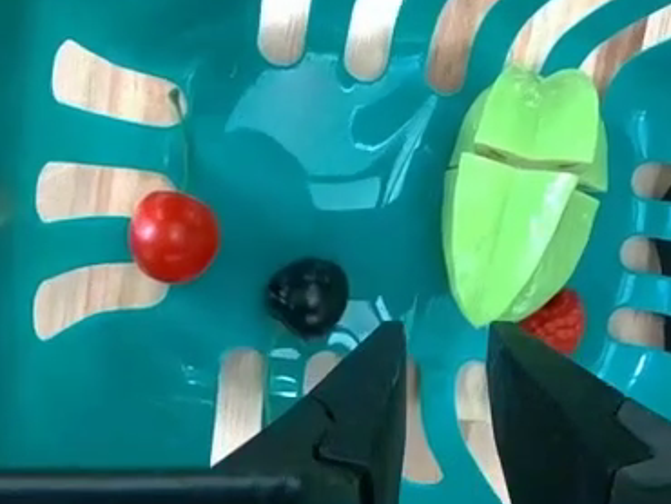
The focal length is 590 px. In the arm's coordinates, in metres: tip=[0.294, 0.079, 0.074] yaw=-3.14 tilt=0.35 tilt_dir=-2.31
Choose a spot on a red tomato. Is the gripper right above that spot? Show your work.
Red tomato: at (175, 223)
Spot straight below the gripper: (371, 284)
Offset right in the image ≈ -0.058 m
Offset up in the image ≈ 0.022 m
Image right, in the arm's axes = (cos(yaw), sin(yaw)) = (cos(-3.14), sin(-3.14)) = (-1.000, -0.002)
Image up, in the arm's axes = (-sin(yaw), cos(yaw)) = (0.002, -1.000)
Move = offset right * image right + offset up * image up = -0.058 * (-1.000, -0.002) + 0.022 * (0.002, -1.000) = (0.058, -0.022) m
Target = tip + move = (0.294, 0.079) + (0.058, -0.022) = (0.352, 0.057) m
Distance to move = sqrt(0.058^2 + (-0.022)^2) = 0.062 m
Lined up (within 0.02 m)? 0.062 >= 0.02, so no
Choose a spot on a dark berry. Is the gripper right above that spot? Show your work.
Dark berry: at (309, 290)
Spot straight below the gripper: (371, 284)
Offset right in the image ≈ -0.022 m
Offset up in the image ≈ 0.001 m
Image right, in the arm's axes = (cos(yaw), sin(yaw)) = (cos(-3.14), sin(-3.14)) = (-1.000, -0.002)
Image up, in the arm's axes = (-sin(yaw), cos(yaw)) = (0.002, -1.000)
Move = offset right * image right + offset up * image up = -0.022 * (-1.000, -0.002) + 0.001 * (0.002, -1.000) = (0.022, -0.001) m
Target = tip + move = (0.294, 0.079) + (0.022, -0.001) = (0.316, 0.078) m
Distance to move = sqrt(0.022^2 + (-0.001)^2) = 0.022 m
Lined up (within 0.02 m)? 0.022 >= 0.02, so no
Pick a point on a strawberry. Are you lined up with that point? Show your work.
Strawberry: at (554, 325)
Spot straight below the gripper: (371, 284)
Offset right in the image ≈ 0.057 m
Offset up in the image ≈ -0.013 m
Image right, in the arm's axes = (cos(yaw), sin(yaw)) = (cos(-3.14), sin(-3.14)) = (-1.000, -0.002)
Image up, in the arm's axes = (-sin(yaw), cos(yaw)) = (0.002, -1.000)
Move = offset right * image right + offset up * image up = 0.057 * (-1.000, -0.002) + (-0.013) * (0.002, -1.000) = (-0.057, 0.013) m
Target = tip + move = (0.294, 0.079) + (-0.057, 0.013) = (0.237, 0.092) m
Distance to move = sqrt((-0.057)^2 + 0.013^2) = 0.058 m
Lined up (within 0.02 m)? 0.058 >= 0.02, so no
